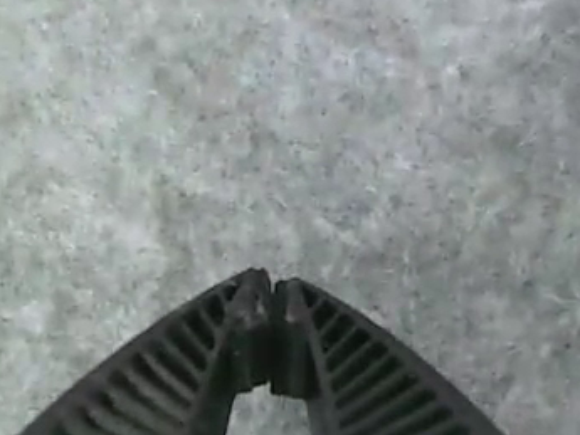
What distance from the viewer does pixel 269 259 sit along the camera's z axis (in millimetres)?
138

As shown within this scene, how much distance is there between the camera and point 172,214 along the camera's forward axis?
139 millimetres

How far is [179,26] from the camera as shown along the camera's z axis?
14.0 cm

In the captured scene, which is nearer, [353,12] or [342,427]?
[342,427]

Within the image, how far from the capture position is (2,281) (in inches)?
5.47

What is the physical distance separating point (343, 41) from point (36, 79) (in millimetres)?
57

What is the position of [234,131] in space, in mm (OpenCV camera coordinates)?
(-10, -16, 139)

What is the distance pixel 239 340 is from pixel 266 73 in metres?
0.052

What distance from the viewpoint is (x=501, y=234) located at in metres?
0.136

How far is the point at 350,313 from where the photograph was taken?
11.5 centimetres

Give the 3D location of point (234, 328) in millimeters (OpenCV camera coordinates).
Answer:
(-8, 16, 114)

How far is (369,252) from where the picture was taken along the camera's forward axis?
0.450ft

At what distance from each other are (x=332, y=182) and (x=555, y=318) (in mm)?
47

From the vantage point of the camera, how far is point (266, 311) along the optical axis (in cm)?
12.2

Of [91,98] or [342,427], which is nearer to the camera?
[342,427]

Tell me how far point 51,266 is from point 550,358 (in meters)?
0.091

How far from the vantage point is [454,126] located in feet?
0.451

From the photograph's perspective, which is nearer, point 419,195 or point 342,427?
point 342,427

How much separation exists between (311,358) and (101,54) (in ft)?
0.231

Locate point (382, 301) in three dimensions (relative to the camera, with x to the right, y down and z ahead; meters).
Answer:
(0.017, 0.015, 0.137)
